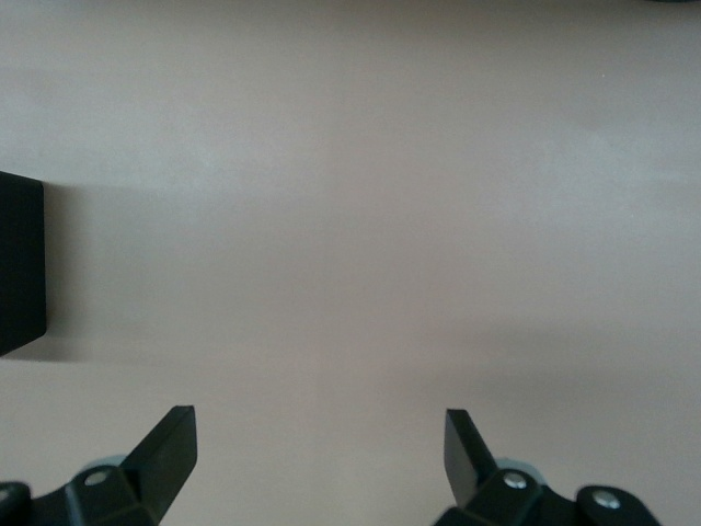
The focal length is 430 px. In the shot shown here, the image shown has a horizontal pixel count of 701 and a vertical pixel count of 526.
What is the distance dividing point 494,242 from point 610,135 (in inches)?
8.31

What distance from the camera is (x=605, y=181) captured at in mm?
572

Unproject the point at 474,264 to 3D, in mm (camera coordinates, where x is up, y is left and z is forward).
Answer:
(0, -168, 585)

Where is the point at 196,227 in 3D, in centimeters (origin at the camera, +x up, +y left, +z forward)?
(5.1, 21.6, 58.3)

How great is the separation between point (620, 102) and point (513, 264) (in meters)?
0.258

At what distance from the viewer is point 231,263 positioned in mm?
587

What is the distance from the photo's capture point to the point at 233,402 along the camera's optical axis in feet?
1.988

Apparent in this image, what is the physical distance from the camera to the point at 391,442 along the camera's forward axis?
0.610 metres

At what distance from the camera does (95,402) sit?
23.91 inches

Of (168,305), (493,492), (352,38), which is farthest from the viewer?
(168,305)

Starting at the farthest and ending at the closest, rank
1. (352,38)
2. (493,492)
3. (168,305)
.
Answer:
(168,305) → (352,38) → (493,492)

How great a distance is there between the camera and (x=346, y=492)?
0.618 m

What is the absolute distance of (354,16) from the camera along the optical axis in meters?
0.554

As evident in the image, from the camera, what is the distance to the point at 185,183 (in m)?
0.577

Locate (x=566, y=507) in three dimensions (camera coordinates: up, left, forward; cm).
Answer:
(-5.9, -5.1, 10.1)

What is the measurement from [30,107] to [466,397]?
721mm

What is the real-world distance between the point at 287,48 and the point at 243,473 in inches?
23.62

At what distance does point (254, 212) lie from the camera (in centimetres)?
58.0

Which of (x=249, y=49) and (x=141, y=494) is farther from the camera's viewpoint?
(x=249, y=49)

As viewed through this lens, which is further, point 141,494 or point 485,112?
point 485,112

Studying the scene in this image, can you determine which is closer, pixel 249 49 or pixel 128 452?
pixel 249 49

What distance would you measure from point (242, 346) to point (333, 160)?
0.947 ft

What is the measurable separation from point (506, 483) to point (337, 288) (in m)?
0.490
